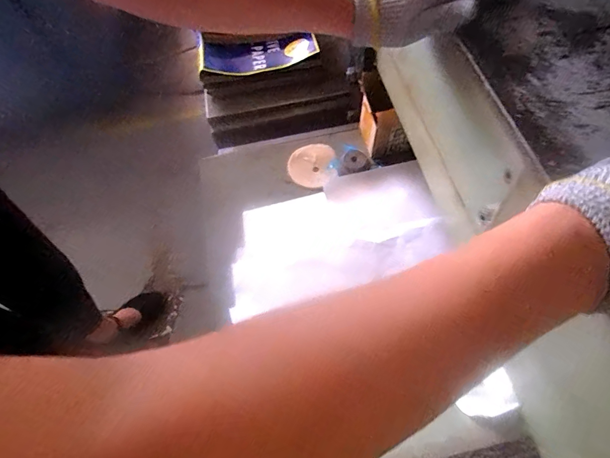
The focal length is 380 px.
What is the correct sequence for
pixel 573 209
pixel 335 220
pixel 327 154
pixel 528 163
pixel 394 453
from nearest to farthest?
pixel 573 209 < pixel 528 163 < pixel 394 453 < pixel 335 220 < pixel 327 154

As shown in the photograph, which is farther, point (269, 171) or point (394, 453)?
point (269, 171)

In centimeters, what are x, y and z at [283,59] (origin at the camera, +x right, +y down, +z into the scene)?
(-5.3, -41.5, 94.4)

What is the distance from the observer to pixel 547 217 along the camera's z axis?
0.637 ft

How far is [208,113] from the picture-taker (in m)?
0.914

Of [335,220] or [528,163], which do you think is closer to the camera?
[528,163]

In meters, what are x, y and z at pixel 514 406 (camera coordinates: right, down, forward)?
(0.265, 0.224, 0.473)

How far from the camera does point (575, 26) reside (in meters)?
0.347

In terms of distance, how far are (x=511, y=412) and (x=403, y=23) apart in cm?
47.9

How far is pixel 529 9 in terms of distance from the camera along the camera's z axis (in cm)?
36.0

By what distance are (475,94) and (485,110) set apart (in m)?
0.021

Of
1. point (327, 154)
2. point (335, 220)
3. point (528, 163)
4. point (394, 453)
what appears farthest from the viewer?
point (327, 154)

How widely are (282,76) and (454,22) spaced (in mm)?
652

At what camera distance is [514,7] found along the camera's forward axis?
0.360 metres

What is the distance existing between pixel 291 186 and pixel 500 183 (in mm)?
510

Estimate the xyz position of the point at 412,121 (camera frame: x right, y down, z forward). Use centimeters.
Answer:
(15.6, -15.5, 54.7)

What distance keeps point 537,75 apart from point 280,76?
0.721m

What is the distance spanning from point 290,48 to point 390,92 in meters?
0.417

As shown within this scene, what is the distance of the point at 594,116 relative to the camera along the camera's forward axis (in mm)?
290

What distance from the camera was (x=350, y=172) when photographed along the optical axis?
0.763 meters

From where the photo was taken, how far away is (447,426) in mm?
499

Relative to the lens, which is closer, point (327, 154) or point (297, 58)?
point (327, 154)

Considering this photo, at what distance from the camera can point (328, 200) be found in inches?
28.48
